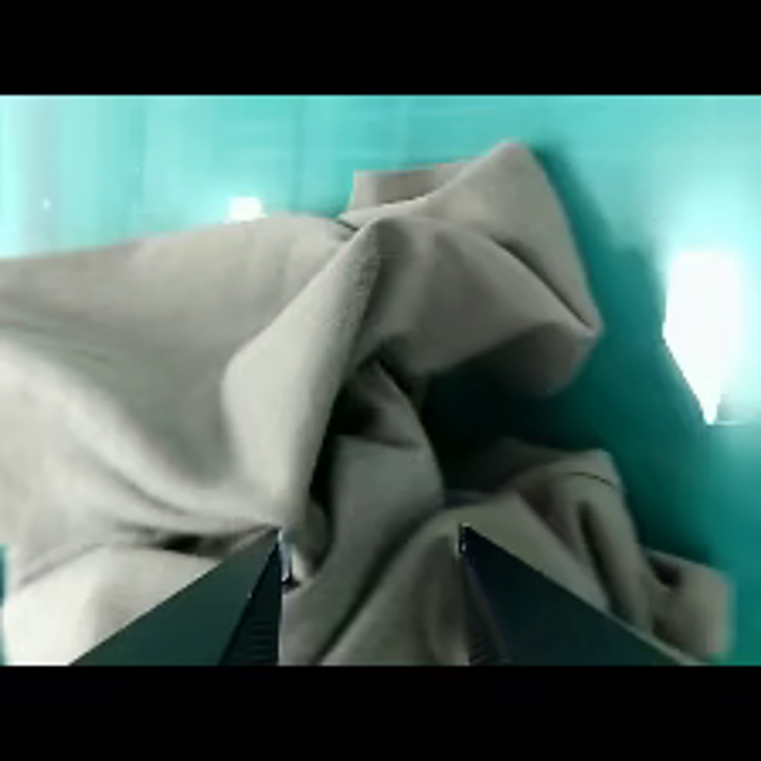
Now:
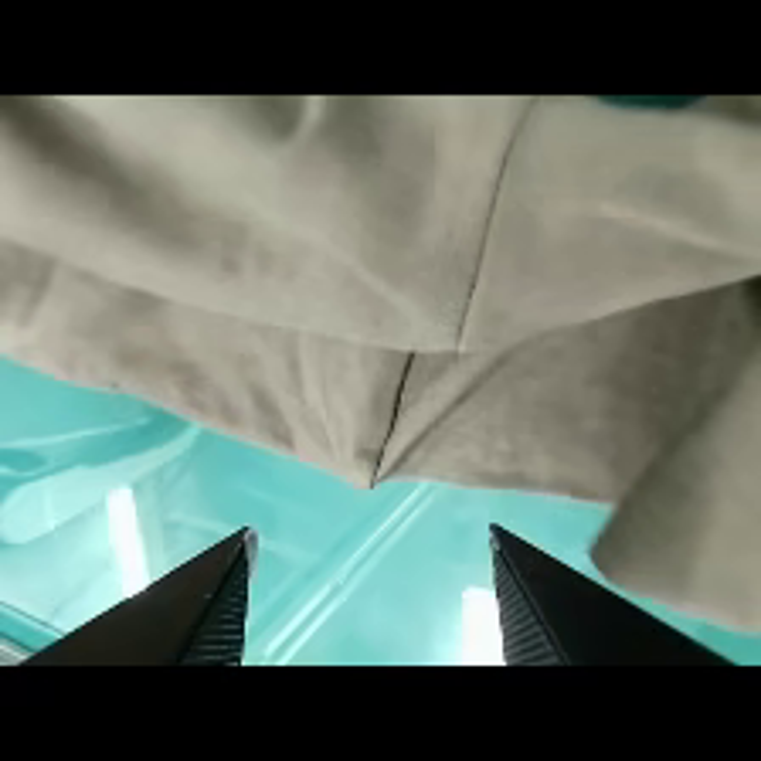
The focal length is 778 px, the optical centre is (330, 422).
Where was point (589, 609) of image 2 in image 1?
on the gripper
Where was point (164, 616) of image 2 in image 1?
on the gripper
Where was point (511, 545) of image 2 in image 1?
on the gripper
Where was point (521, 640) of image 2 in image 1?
on the gripper
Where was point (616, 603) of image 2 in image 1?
on the gripper
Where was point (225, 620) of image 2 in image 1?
on the gripper
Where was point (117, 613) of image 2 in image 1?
on the gripper
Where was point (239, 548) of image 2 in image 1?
on the gripper
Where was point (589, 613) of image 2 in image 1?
on the gripper
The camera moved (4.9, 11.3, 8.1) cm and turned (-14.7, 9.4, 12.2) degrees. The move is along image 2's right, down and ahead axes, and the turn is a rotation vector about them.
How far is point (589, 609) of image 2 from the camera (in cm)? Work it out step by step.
Same point in image 1: it moves with the camera, so can't triangulate
Depth ≈ 12.2 cm
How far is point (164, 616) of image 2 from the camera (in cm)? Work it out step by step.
Same point in image 1: it moves with the camera, so can't triangulate
Depth ≈ 12.2 cm
